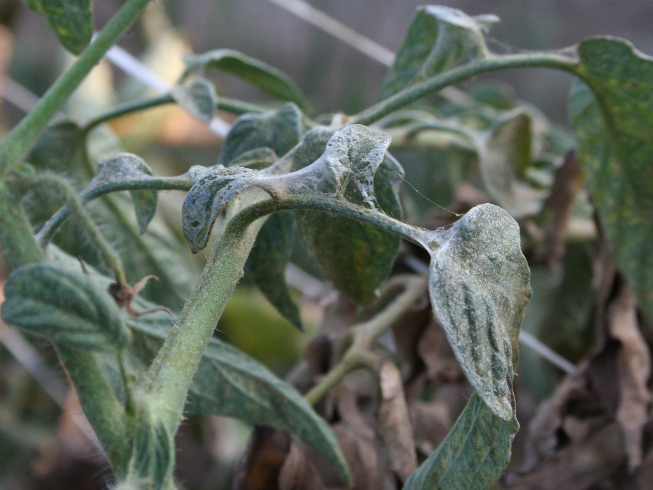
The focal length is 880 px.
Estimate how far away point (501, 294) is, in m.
0.156
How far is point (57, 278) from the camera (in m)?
0.147
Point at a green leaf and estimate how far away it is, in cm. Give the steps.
Position in the image: (483, 299)
Endpoints: (475, 207), (499, 417)
Apparent size = sqrt((499 - 475)**2 + (417 - 207)**2) = 211 px
True size ~ 3.6 cm
Depth = focal length * true size / apparent size = 880 * 3.6 / 211 = 15.0 cm
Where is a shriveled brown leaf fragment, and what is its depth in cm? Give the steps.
Position in the image: (394, 424)
Endpoints: (386, 361), (402, 483)
Apparent size = sqrt((402 - 386)**2 + (483 - 361)**2) = 123 px
True size ~ 3.0 cm
Depth = focal length * true size / apparent size = 880 * 3.0 / 123 = 21.5 cm
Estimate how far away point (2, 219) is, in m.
0.170
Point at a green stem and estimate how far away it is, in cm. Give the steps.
Position in the image: (463, 76)
Endpoints: (352, 116), (576, 59)
Apparent size = sqrt((576 - 352)**2 + (116 - 59)**2) = 231 px
True size ~ 5.6 cm
Depth = focal length * true size / apparent size = 880 * 5.6 / 231 = 21.3 cm
